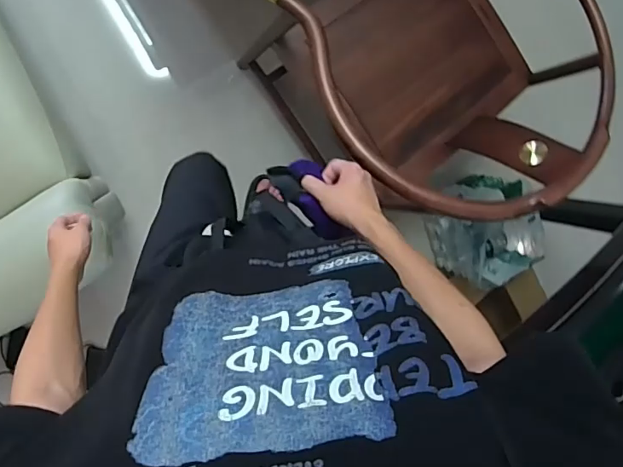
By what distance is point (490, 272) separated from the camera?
4.864 ft

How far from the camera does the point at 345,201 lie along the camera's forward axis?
69.7 centimetres

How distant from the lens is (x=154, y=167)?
1.508 m

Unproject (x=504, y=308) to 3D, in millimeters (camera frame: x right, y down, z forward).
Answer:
(604, 237, 1526)

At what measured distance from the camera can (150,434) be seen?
27.8cm

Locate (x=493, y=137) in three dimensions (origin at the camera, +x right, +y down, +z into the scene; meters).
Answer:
(0.451, -0.209, 1.205)

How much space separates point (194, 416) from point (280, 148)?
1.322 meters

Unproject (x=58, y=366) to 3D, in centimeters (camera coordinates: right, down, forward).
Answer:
(-24.5, 14.3, 47.6)

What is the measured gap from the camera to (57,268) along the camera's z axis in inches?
24.89

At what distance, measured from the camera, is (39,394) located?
1.408 feet

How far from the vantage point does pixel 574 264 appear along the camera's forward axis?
182.8cm

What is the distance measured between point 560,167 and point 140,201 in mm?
1118

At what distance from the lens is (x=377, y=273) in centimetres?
46.0

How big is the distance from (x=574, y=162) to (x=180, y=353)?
0.840 meters

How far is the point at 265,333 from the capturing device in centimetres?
38.5
